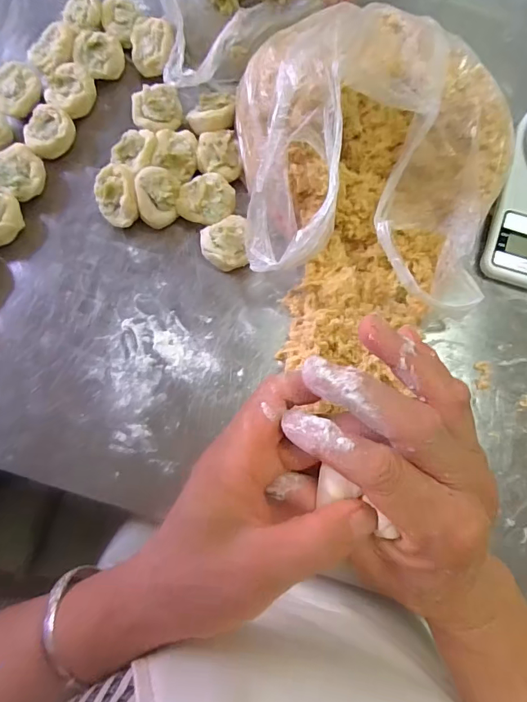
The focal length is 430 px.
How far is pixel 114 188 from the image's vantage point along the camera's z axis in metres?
0.392

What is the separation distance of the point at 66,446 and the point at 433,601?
0.296m

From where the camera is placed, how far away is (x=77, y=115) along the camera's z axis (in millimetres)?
424

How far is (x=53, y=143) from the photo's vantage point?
41.0 cm

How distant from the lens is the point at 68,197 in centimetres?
42.0

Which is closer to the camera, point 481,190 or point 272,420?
point 272,420

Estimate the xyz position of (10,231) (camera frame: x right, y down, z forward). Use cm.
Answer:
(-23.0, -10.9, 39.5)

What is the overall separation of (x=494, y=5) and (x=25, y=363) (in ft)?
2.063

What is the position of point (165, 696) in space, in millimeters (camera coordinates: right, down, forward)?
(-42, 148, 186)

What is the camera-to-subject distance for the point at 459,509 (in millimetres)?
193

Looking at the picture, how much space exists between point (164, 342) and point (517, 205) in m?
0.350

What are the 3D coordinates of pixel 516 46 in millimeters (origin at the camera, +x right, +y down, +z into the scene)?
(282, -339, 485)

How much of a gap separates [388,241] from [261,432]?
21.3 cm

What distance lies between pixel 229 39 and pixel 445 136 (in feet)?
0.678

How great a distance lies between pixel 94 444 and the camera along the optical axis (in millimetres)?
366

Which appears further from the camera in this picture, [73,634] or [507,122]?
[507,122]

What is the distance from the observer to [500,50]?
0.485 metres

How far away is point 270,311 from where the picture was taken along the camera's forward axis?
40.1 centimetres

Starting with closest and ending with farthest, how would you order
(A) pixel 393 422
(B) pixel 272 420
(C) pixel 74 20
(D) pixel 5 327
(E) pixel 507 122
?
1. (A) pixel 393 422
2. (B) pixel 272 420
3. (E) pixel 507 122
4. (D) pixel 5 327
5. (C) pixel 74 20

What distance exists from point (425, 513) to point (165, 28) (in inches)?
19.25

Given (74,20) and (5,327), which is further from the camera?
(74,20)

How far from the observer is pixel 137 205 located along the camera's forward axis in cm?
39.8

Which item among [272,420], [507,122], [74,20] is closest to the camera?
[272,420]
